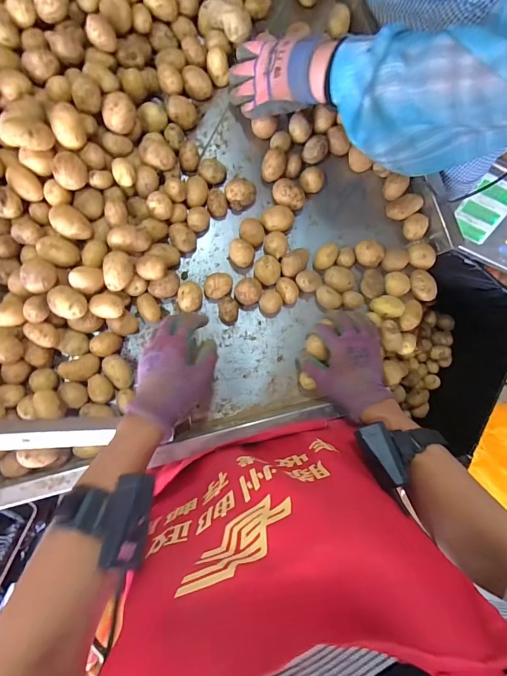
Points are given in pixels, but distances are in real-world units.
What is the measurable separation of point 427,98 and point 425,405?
2.097 feet

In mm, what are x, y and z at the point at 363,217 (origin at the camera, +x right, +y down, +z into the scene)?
(181, -198, 579)

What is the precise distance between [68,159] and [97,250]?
11.3 cm

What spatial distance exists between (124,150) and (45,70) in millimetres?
123

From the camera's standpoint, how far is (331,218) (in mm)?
584

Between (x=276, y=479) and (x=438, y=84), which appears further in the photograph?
(x=438, y=84)

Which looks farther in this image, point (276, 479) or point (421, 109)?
point (421, 109)

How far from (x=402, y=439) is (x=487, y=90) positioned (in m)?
0.354

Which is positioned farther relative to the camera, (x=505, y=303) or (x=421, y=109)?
(x=505, y=303)

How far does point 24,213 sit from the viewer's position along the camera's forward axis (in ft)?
1.573

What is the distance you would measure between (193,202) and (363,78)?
26.4 cm

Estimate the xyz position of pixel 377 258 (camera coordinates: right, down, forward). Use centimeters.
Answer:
(19.1, -12.2, 54.4)

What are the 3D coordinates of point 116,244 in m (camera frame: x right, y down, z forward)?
(-0.183, -0.125, 0.469)

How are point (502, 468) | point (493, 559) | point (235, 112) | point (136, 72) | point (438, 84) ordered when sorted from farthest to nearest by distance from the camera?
point (502, 468)
point (235, 112)
point (136, 72)
point (438, 84)
point (493, 559)

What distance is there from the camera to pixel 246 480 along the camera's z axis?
347mm

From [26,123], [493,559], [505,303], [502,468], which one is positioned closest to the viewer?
[493,559]

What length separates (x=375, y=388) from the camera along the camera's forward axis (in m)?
0.473

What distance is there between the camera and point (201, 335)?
1.802 ft

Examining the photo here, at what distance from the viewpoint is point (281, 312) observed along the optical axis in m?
0.570

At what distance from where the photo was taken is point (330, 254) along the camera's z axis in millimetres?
547

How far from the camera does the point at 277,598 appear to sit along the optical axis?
0.193 meters

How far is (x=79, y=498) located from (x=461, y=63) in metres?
0.528

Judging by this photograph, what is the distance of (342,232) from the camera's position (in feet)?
1.913
